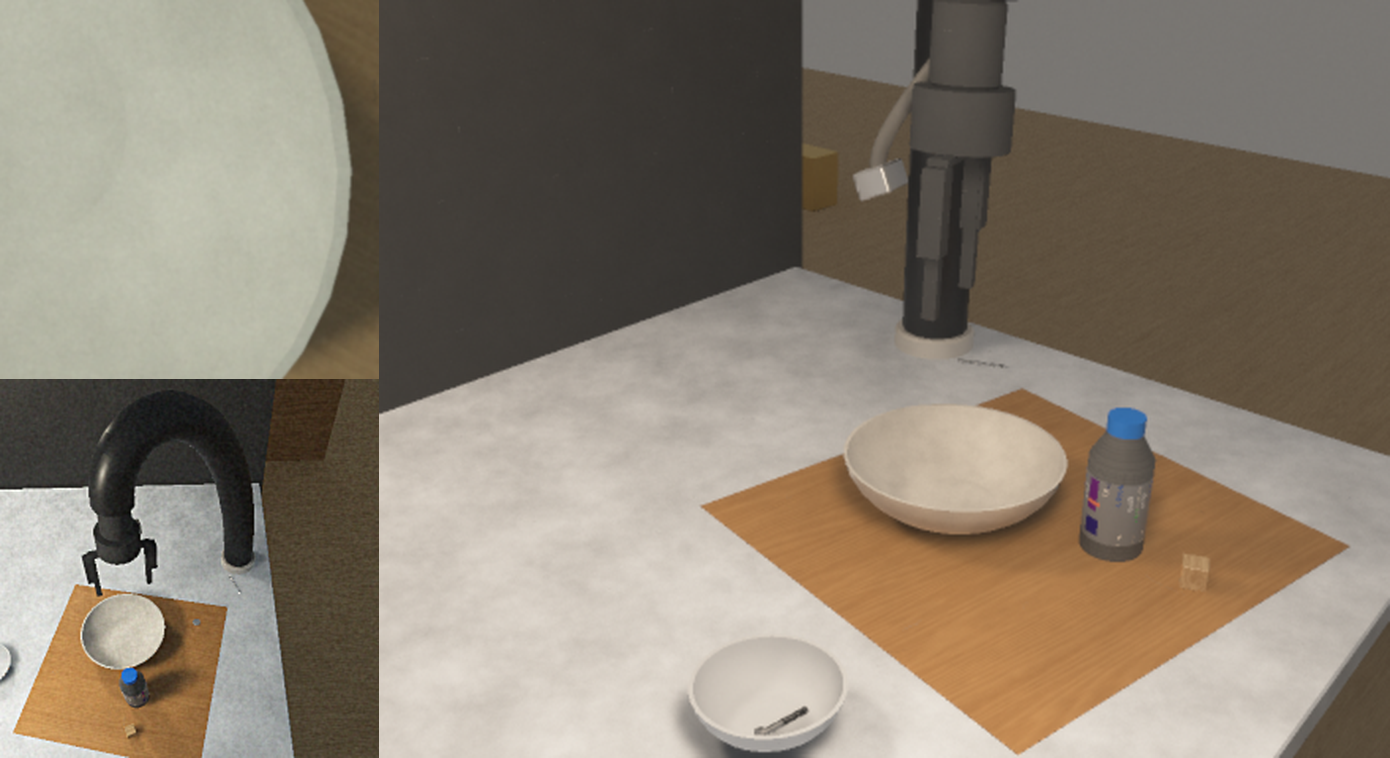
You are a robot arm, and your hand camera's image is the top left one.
[request] Estimate the real-world distance between point (373, 250) and point (274, 91). Answer in centimeters.
[reply] 7.0 cm.
[request] hey which is further back, point (187, 293) or point (301, 148)
[reply] Point (187, 293).
[request] Let me know the depth of point (16, 306). Answer in centimeters.
[reply] 28.1 cm.
